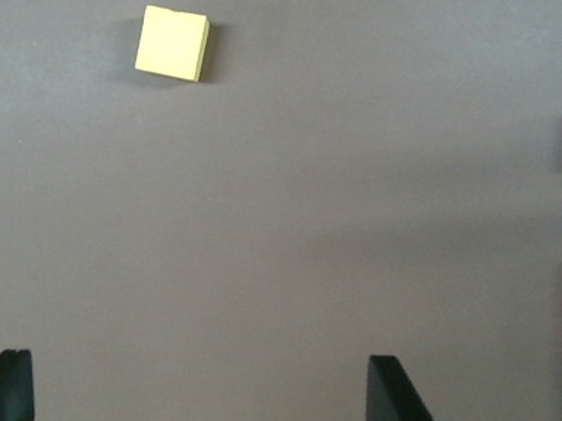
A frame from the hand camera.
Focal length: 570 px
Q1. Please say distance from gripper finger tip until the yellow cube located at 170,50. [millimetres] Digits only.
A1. 432

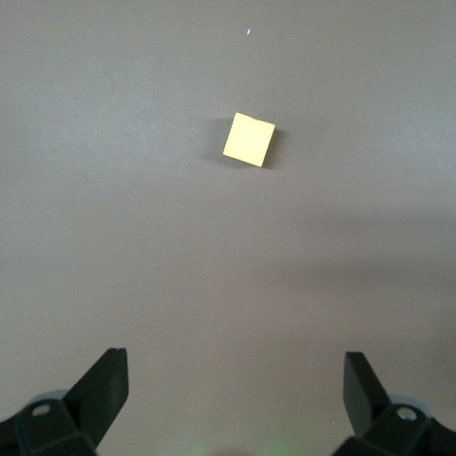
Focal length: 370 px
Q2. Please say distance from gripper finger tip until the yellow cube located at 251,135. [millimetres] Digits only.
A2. 417

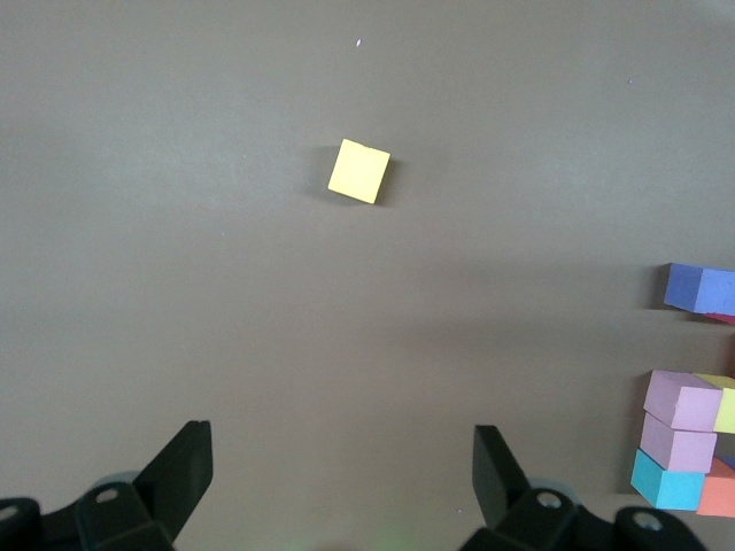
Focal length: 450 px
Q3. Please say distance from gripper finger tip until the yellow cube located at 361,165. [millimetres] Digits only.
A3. 422

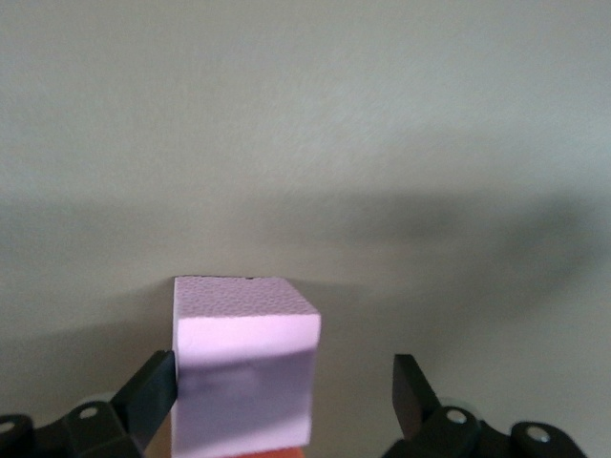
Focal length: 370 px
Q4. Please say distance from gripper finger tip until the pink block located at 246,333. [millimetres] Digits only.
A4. 31

